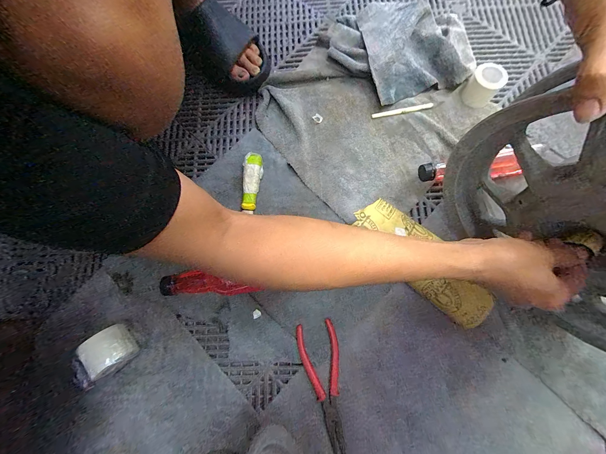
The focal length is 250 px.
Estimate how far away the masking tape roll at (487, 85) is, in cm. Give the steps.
Endpoints: (501, 65), (464, 104)
Actual size ≈ 9.9 cm
Size in the image = √((501 - 464)² + (104 - 65)²) = 54 px
Depth = focal length · actual size / size in the image = 250 · 9.9 / 54 = 45.8 cm
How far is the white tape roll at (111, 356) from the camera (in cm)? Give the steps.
Endpoints: (82, 366), (134, 336)
Actual size ≈ 9.2 cm
Size in the image = √((134 - 82)² + (366 - 336)²) = 60 px
Depth = focal length · actual size / size in the image = 250 · 9.2 / 60 = 38.3 cm
